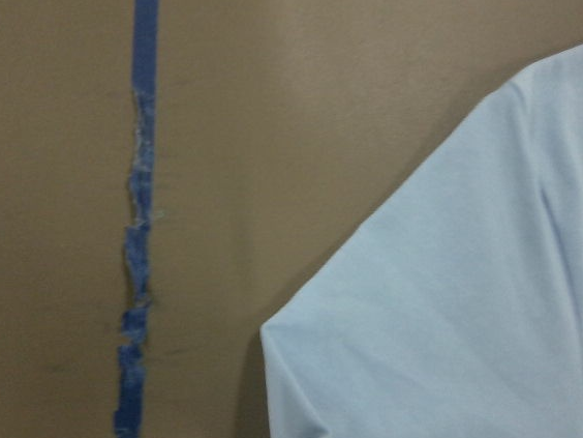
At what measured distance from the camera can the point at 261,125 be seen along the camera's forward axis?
0.209 metres

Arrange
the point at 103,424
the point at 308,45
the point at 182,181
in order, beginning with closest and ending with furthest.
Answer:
1. the point at 103,424
2. the point at 182,181
3. the point at 308,45

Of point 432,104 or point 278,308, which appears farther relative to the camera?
point 432,104

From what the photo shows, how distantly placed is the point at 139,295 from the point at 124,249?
0.063 ft

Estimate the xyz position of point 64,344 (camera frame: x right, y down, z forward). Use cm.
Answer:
(-8.3, 4.6, 17.5)

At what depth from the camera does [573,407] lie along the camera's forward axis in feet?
0.665

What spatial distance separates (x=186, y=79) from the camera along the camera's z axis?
0.680 ft

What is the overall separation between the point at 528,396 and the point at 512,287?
46 mm

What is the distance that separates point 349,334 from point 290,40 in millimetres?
133

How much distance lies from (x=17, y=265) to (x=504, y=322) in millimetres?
199

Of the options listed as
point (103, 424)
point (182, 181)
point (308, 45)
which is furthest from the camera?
point (308, 45)

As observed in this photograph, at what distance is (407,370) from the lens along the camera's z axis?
0.195 meters

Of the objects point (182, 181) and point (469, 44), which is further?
point (469, 44)

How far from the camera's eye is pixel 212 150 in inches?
7.96

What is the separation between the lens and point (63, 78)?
7.78 inches

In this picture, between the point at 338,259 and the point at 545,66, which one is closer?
the point at 338,259

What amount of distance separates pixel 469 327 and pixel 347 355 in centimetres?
5.5

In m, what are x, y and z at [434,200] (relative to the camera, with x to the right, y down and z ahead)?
(0.063, -0.008, 0.214)

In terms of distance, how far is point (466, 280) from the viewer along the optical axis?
20.9 cm

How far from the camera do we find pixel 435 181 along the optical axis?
0.216 metres

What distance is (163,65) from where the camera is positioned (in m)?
0.207

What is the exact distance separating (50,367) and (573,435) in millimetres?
211

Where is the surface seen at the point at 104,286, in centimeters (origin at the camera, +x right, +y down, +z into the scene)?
(-7.1, 2.6, 18.2)
